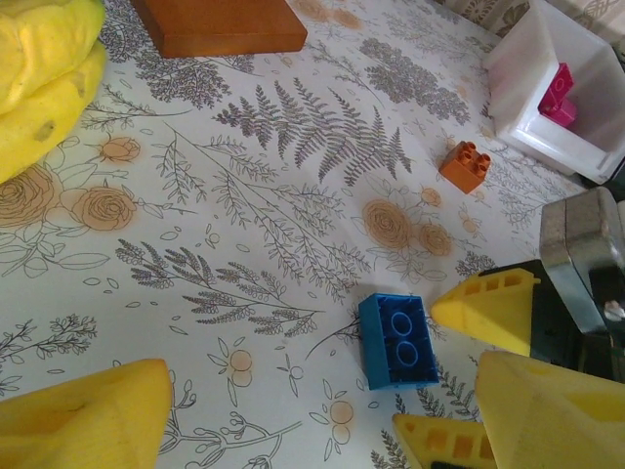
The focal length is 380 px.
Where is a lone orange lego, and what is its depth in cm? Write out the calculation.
Location: (465, 166)
Edges: (453, 183), (477, 152)
Apparent size = sqrt((477 - 453)**2 + (183 - 152)**2) = 39 px
True size ~ 3.4 cm
Distance = focal length * true size / apparent size = 380 * 3.4 / 39 = 33.1 cm
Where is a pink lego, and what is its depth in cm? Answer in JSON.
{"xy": [559, 93], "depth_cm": 41.9}
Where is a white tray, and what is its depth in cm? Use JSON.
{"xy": [527, 88], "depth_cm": 35.3}
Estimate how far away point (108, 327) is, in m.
0.17
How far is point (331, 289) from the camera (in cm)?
22.5
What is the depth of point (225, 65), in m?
0.28
